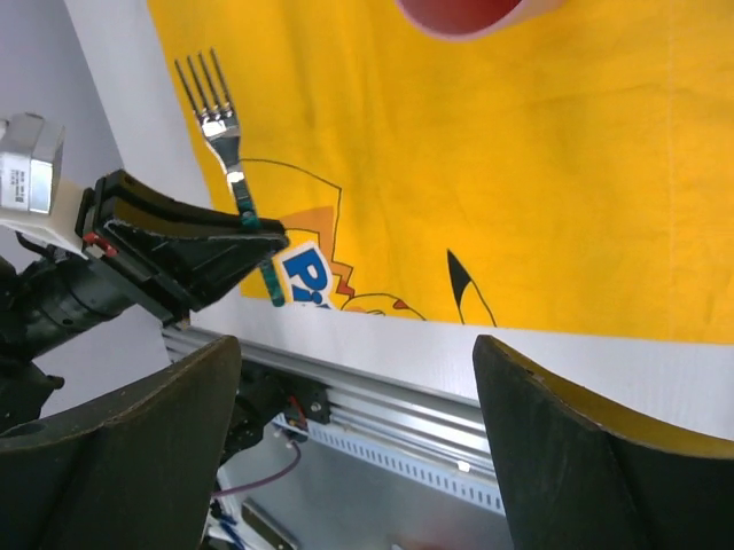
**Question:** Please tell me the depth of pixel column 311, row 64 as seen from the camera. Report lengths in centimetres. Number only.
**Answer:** 42.2

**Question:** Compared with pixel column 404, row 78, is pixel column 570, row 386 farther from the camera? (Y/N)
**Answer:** N

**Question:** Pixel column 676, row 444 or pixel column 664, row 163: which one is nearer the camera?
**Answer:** pixel column 676, row 444

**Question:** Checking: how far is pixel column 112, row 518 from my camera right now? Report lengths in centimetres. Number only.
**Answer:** 7.3

